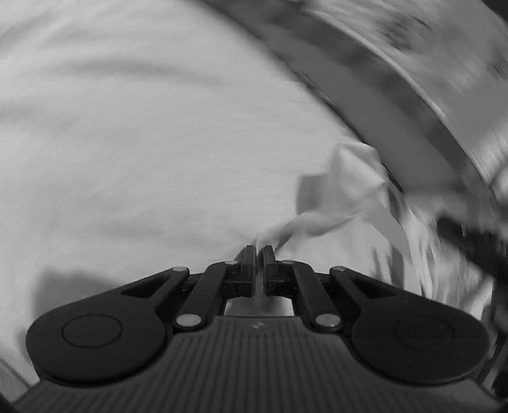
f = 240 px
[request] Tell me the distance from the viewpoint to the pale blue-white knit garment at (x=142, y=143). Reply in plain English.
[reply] Its depth is about 16.2 cm.
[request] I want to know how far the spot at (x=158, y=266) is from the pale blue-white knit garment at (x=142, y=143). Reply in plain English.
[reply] Just about 9.2 cm.
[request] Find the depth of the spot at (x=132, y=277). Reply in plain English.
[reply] That's 11.7 cm.
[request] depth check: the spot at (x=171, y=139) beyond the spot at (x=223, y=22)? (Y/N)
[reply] N.
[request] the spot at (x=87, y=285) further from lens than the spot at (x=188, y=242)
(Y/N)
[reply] N.
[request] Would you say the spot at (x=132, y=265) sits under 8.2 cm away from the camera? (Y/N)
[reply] N.
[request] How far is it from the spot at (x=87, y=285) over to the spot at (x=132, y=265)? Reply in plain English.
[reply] My estimate is 3.1 cm.
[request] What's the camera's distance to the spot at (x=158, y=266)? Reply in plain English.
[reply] 13.0 cm, roughly.
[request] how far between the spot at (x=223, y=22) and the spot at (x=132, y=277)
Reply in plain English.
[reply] That's roughly 36.2 cm.
